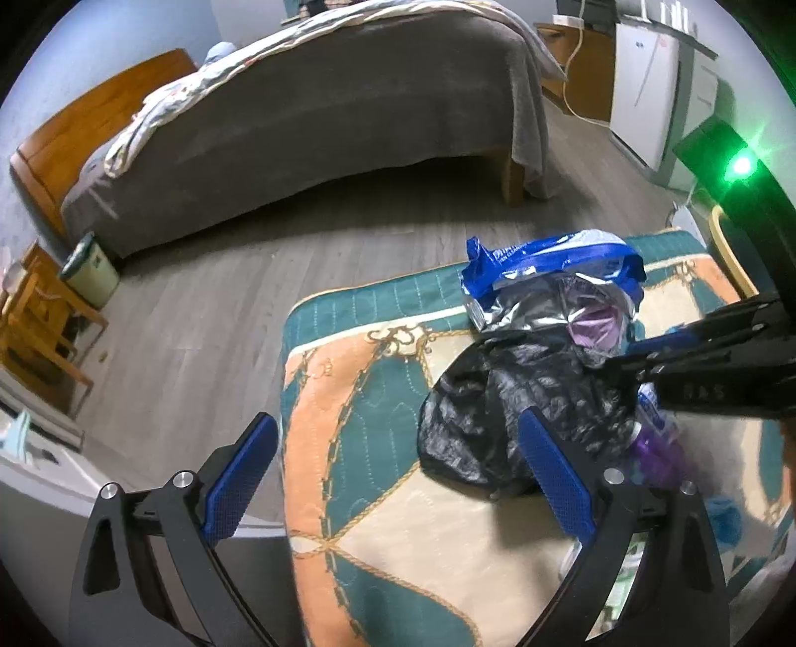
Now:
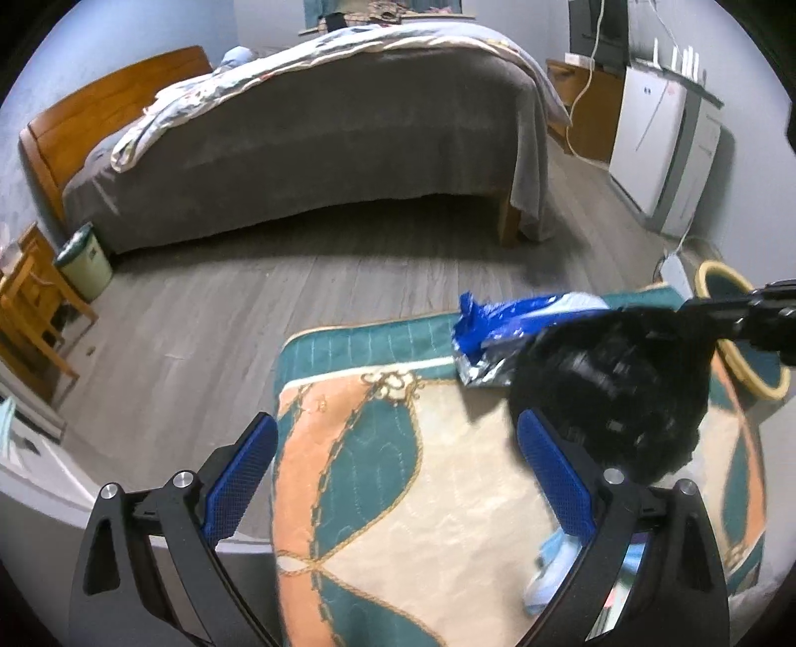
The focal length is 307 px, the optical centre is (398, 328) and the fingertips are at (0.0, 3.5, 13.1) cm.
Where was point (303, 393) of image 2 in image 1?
[308, 359]
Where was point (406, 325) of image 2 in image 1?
[412, 278]
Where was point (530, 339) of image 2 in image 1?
[545, 280]
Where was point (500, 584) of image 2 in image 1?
[530, 557]
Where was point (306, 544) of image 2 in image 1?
[318, 522]
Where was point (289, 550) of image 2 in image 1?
[301, 529]
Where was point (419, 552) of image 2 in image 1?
[439, 524]
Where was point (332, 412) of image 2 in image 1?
[338, 375]
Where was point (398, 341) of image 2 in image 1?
[404, 296]
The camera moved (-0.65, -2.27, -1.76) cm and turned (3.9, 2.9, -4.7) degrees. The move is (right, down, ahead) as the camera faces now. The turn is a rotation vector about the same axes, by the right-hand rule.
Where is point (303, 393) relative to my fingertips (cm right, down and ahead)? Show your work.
Match in image 1: (308, 359)
Lens distortion: too large to triangulate
Depth by eye ≈ 26.3 cm
Right of the camera ≈ -8.6 cm
Down from the camera ≈ 5.9 cm
From the fingertips = (right, down, depth) - fingertips = (-8.6, 5.9, 26.3) - (0.0, 3.5, 13.1) = (-8.6, 2.4, 13.2) cm
Between the fingers? no
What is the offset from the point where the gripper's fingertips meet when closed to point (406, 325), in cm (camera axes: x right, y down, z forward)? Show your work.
Match in image 1: (412, 278)
Lens distortion: small
Without the rotation = (412, 278) rotated by (-3.9, -2.9, 4.7) degrees = (400, 300)
Parallax in y = 300 - 325 = -25 px
Pixels from centre = 300 - 328 = -28 px
Depth = (focal length * move down - pixels from centre * move ahead) / parallax = (307 * (-2.27) - (-28) * (-1.76)) / (-25) = (-696.89 - 49.28) / (-25) = -746.17 / (-25) = 29.8 cm
Right of the camera = (x - centre x) * depth / focal length = (406 - 398) * 29.8 / 307 = 0.8 cm
Down from the camera = (y - centre y) * depth / focal length = (325 - 328) * 29.8 / 307 = -0.3 cm
From the fingertips = (right, down, depth) - fingertips = (0.8, -0.3, 29.8) - (0.0, 3.5, 13.1) = (0.8, -3.8, 16.7) cm
Between the fingers? no
